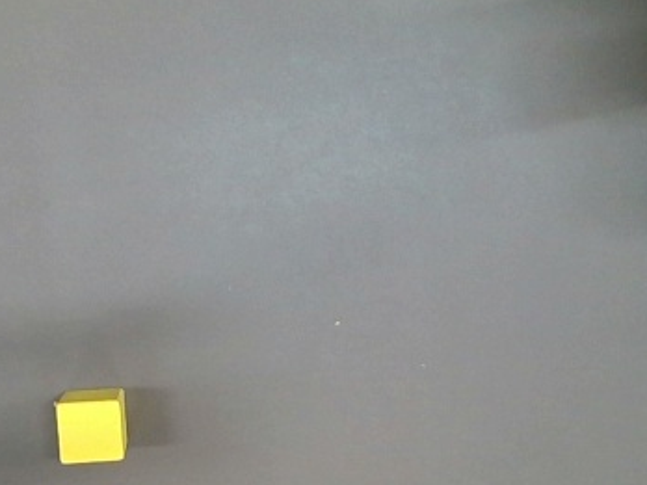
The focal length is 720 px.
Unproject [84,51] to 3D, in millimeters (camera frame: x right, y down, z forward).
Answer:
(-189, -152, 564)

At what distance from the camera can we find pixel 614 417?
2.103 ft

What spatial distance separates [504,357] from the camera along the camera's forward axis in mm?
625

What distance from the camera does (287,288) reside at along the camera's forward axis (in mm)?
595

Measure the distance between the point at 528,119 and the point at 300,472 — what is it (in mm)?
346

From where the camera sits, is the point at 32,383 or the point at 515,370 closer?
the point at 32,383

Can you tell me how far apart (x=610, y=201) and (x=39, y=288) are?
474mm

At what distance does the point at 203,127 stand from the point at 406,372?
263mm

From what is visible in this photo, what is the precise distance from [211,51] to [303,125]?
9.4 cm

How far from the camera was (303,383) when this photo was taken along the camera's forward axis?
60.0 centimetres

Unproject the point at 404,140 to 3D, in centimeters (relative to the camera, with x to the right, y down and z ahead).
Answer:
(6.3, -8.1, 60.5)

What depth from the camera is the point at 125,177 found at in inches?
22.53

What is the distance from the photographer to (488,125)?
0.615 metres

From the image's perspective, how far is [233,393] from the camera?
59.1 cm

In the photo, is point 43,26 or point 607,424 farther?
point 607,424

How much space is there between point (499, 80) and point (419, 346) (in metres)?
0.223

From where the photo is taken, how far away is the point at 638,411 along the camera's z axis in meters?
0.644

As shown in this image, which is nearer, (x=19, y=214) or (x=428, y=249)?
(x=19, y=214)

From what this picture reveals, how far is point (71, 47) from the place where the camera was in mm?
562

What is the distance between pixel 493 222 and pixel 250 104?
221mm

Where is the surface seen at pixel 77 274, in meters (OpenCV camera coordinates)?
(-0.201, 0.025, 0.569)
